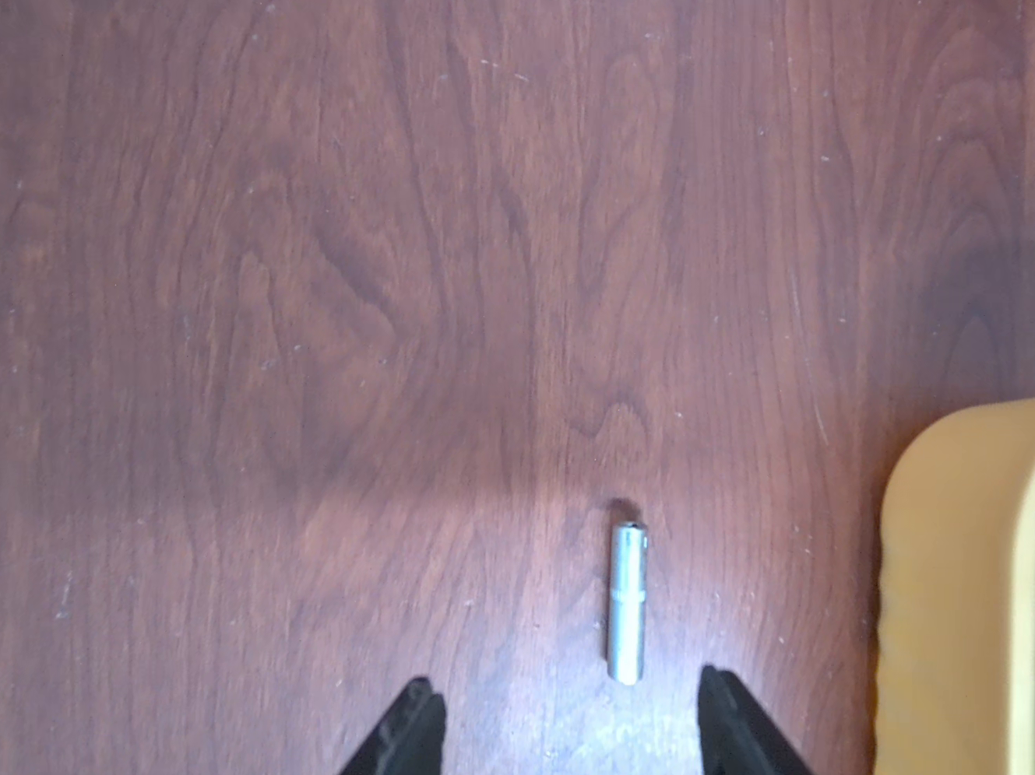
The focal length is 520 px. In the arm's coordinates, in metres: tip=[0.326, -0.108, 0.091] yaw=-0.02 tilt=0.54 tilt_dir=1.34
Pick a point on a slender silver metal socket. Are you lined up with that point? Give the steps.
Slender silver metal socket: pixel (631, 540)
Going straight down, the gripper lands at: (550, 562)
Gap right in the image: about 0.025 m
Gap up in the image: about 0.008 m
Image right, in the arm's axes = (cos(yaw), sin(yaw)) = (cos(-0.02), sin(-0.02)) = (1.000, -0.020)
Image up, in the arm's axes = (-sin(yaw), cos(yaw)) = (0.020, 1.000)
Move = gap right * image right + gap up * image up = 0.025 * (1.000, -0.020) + 0.008 * (0.020, 1.000) = (0.025, 0.007) m
New position = tip + move = (0.326, -0.108) + (0.025, 0.007) = (0.351, -0.101) m
Distance to move = sqrt(0.025^2 + 0.007^2) = 0.026 m
Lined up (within 0.02 m)? 0.026 >= 0.02, so no
